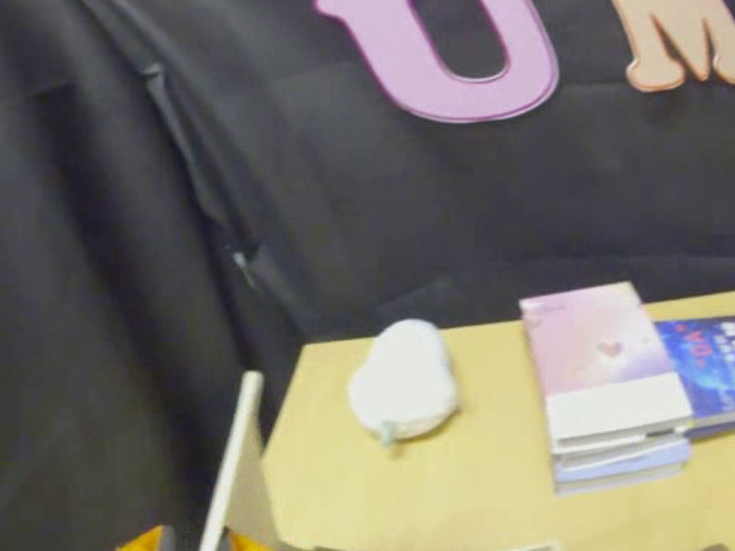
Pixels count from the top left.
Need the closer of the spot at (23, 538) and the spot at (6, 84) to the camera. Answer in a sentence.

Measured from the camera, the closer of the spot at (23, 538) and the spot at (6, 84) is the spot at (23, 538).

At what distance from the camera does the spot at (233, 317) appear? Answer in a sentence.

The picture puts the spot at (233, 317) at a depth of 774 mm.

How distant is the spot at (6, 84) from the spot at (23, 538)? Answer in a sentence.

Measured in 3D, the distance from the spot at (23, 538) to the spot at (6, 84) is 559 mm.

